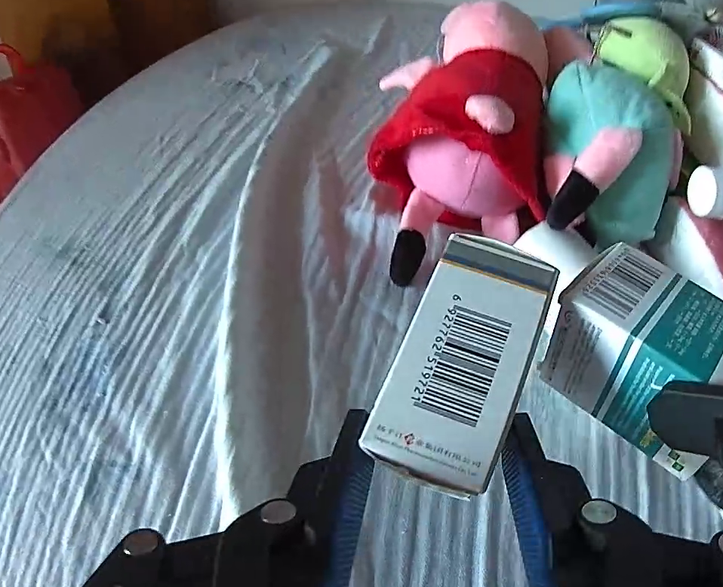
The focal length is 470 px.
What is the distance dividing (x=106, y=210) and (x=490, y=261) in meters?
0.324

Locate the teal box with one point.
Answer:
(647, 340)

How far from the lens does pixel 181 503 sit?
0.190 metres

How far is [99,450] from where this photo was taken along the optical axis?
20.8cm

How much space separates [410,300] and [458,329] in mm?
143

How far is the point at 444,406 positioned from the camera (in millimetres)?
101

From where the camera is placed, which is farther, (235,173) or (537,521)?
(235,173)

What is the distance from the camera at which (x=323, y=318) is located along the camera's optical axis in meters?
0.249

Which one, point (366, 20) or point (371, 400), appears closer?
point (371, 400)

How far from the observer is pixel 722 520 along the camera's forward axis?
15.4 cm

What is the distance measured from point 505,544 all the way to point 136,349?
0.217 meters

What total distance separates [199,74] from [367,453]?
1.676 ft

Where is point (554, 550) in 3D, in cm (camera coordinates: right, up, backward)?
(3.1, -4.4, -6.5)

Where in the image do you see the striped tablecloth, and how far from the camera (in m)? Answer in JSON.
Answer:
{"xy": [133, 287], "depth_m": 0.275}

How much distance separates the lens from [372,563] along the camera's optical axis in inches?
6.71

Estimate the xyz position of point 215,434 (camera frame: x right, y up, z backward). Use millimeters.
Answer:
(-71, -66, -207)

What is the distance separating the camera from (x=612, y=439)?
193mm

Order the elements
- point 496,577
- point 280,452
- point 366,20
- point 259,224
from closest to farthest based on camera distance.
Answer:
point 496,577 → point 280,452 → point 259,224 → point 366,20

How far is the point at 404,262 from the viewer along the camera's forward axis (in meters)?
0.239
